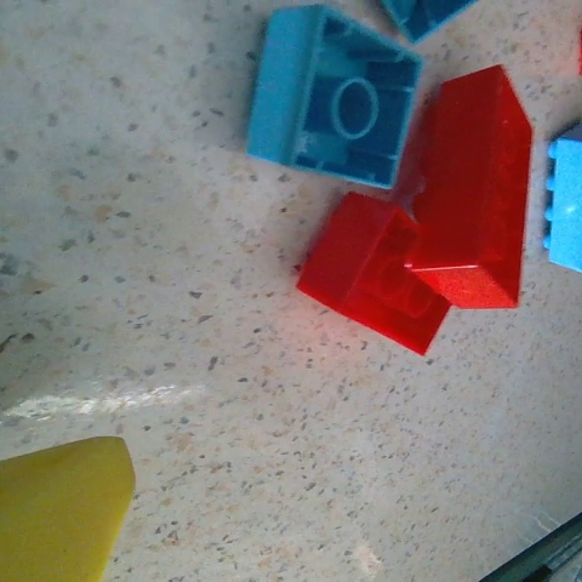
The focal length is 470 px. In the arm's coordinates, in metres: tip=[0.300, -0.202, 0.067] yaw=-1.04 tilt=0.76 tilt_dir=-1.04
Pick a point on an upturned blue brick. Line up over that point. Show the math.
Upturned blue brick: pixel (332, 97)
Spot straight below the gripper: (224, 348)
Gap right in the picture ≈ 0.024 m
Gap up in the picture ≈ 0.064 m
Picture right, in the arm's axes = (cos(yaw), sin(yaw)) = (cos(-1.04), sin(-1.04)) = (0.506, -0.862)
Picture up, in the arm's axes = (-sin(yaw), cos(yaw)) = (0.862, 0.506)
Move = gap right × picture right + gap up × picture up = 0.024 × (0.506, -0.862) + 0.064 × (0.862, 0.506) = (0.067, 0.012) m
New position = tip + move = (0.300, -0.202) + (0.067, 0.012) = (0.367, -0.190) m
Length of the move = √(0.067² + 0.012²) = 0.068 m
Lined up already (within 0.02 m)? 0.068 ≥ 0.02, so no
